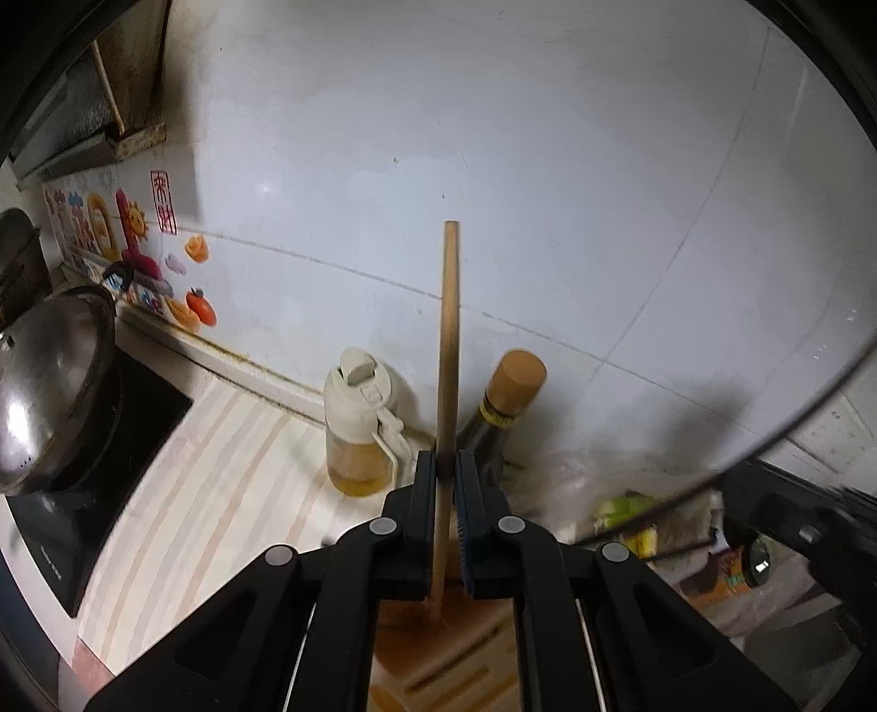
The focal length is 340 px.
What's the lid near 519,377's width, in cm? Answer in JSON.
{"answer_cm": 3}

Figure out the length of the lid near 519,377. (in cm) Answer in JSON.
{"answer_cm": 5}

